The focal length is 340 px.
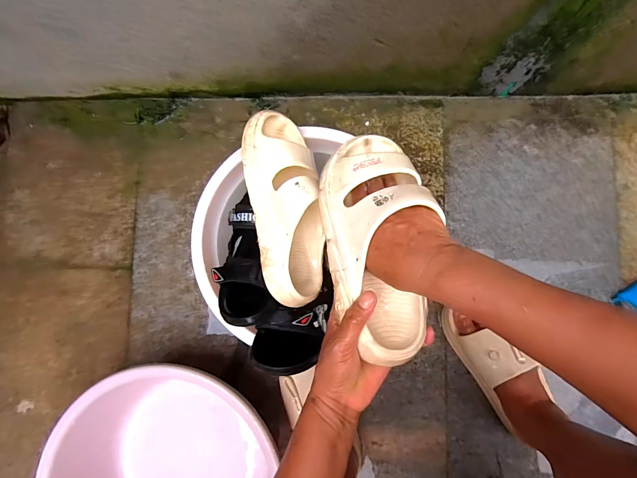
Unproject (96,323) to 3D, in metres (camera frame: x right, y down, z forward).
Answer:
(-0.435, 0.165, 0.659)

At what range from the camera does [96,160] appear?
26.54 inches

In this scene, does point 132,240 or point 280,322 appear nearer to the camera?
point 280,322

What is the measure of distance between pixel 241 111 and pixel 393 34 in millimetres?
318

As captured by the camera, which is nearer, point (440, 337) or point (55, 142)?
point (440, 337)

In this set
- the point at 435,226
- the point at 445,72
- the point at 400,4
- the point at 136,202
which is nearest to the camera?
the point at 435,226

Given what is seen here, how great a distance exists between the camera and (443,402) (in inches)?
23.37

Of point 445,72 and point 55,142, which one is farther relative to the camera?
point 55,142

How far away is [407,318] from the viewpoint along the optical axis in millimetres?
358

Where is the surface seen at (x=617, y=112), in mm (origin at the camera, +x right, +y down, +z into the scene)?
(544, -230, 614)

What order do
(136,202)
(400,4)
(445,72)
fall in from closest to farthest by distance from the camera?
(400,4), (445,72), (136,202)

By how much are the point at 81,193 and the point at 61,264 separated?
0.518ft

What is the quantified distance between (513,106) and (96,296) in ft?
2.892

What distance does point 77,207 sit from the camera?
67.5 cm

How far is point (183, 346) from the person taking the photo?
2.099ft

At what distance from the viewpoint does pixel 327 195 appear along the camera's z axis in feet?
1.301

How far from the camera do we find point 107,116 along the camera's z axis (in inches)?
27.14

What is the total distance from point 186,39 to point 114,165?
0.305 m

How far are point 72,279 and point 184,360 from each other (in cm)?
28.9

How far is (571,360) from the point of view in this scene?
25.0 centimetres

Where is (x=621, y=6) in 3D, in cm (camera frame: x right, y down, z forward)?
(38.1, -29.2, 42.3)

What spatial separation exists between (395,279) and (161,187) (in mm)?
535

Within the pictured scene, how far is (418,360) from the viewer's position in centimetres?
60.5
